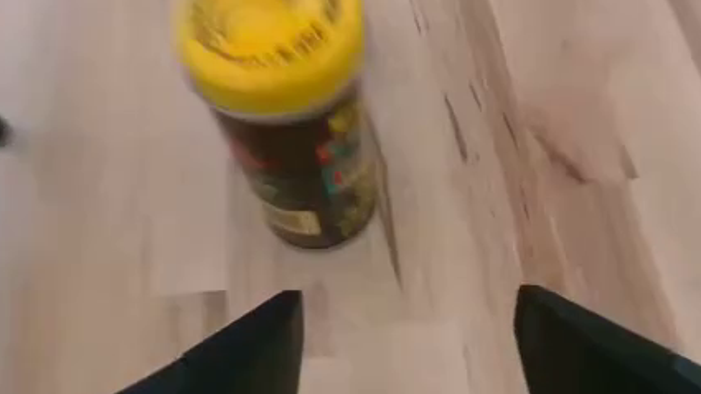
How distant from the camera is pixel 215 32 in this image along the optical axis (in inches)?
5.33

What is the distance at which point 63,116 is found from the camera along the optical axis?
0.864 feet

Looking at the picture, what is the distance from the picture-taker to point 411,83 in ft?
0.845

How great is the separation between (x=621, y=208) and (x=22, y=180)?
26.6 centimetres

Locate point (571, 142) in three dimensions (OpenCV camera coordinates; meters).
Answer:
(0.099, -0.024, 0.237)

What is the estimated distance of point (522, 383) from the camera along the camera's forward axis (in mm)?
193

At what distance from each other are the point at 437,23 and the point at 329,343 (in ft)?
0.550

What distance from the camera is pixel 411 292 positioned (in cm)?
21.2

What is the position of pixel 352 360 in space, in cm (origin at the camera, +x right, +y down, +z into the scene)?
(0.1, 6.2, 20.1)

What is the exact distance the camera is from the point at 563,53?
0.259 metres

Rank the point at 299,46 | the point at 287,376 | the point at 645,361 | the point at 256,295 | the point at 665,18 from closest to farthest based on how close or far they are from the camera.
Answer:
the point at 645,361 < the point at 287,376 < the point at 299,46 < the point at 256,295 < the point at 665,18

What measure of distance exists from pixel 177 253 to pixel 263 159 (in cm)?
9.4

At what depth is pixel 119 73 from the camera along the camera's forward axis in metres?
0.272

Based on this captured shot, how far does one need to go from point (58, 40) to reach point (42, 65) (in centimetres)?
1.7

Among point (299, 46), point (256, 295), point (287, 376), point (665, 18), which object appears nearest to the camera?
point (287, 376)

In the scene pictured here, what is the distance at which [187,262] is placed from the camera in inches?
8.83

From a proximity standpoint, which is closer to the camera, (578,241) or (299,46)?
(299,46)

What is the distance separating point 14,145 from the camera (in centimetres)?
25.7

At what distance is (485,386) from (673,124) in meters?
0.148

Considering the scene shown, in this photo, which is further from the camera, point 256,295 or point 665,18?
point 665,18

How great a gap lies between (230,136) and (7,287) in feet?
0.476

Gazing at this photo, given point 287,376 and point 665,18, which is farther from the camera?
point 665,18

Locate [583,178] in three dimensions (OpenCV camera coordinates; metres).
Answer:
(0.101, -0.008, 0.229)
